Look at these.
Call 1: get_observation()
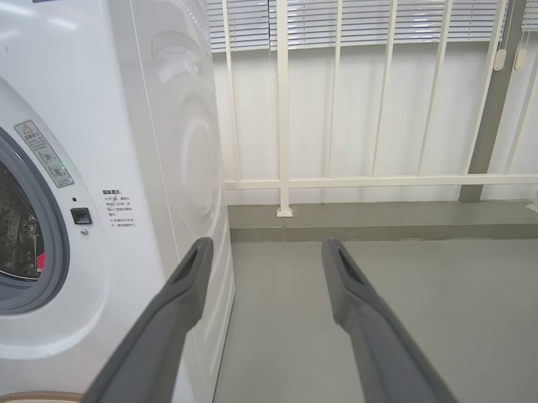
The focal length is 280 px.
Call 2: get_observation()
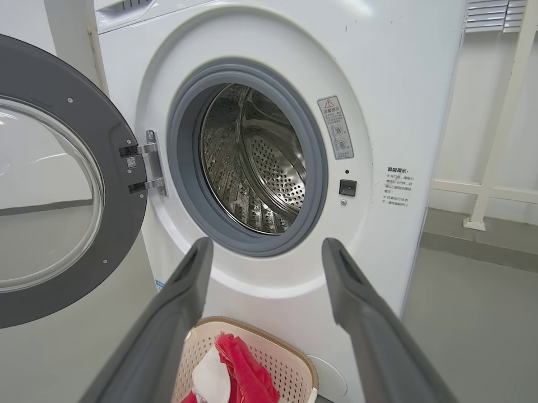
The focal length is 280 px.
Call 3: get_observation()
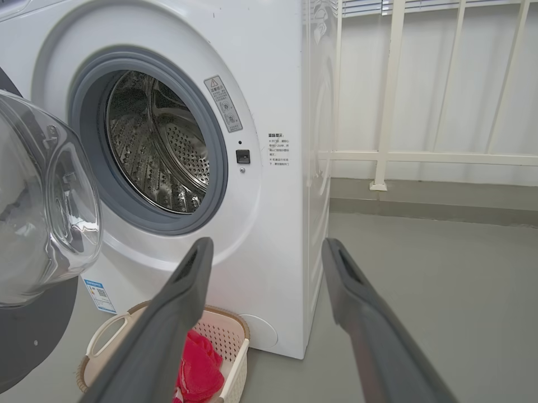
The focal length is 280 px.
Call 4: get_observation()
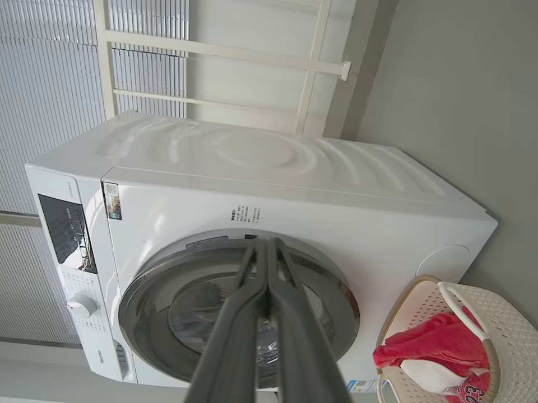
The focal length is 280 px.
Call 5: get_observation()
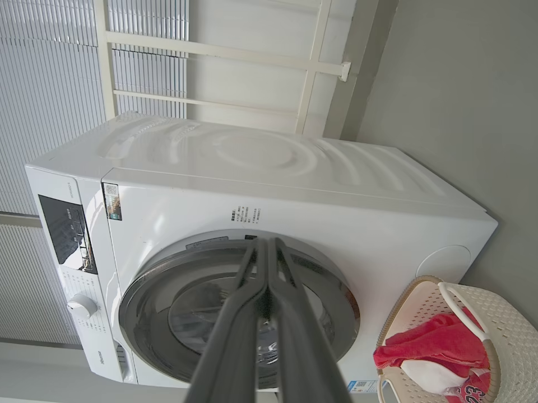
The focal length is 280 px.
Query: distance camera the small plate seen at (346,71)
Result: approximately 1.29 m
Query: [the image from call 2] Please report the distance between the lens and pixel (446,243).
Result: approximately 1.12 m
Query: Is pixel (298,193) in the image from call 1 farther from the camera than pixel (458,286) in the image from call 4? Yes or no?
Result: yes
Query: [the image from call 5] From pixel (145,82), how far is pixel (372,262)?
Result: approximately 1.36 m
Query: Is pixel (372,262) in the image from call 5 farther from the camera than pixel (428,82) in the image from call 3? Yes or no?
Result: no
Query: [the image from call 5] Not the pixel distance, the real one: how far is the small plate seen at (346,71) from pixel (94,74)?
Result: approximately 1.21 m
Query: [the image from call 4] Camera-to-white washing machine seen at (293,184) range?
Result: approximately 0.53 m
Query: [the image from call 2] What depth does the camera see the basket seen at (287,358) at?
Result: approximately 0.53 m
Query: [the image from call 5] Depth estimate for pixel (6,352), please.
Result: approximately 1.95 m
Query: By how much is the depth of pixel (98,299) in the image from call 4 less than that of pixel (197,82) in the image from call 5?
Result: 0.84 m
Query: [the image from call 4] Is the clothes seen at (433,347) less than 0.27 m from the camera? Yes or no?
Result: no
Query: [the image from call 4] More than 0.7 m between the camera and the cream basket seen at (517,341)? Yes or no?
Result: no
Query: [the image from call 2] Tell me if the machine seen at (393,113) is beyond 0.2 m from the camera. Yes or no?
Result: yes
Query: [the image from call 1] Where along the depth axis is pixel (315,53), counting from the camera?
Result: approximately 1.25 m
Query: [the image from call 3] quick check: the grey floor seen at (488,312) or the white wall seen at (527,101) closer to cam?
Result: the grey floor
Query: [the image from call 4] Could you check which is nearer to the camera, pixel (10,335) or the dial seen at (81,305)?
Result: the dial seen at (81,305)
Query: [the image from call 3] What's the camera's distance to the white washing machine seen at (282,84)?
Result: approximately 0.38 m
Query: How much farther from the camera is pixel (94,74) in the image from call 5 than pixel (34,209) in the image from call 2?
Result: 0.92 m
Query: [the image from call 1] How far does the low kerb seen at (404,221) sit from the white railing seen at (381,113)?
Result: approximately 0.49 m
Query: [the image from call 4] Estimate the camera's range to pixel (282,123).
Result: approximately 1.48 m
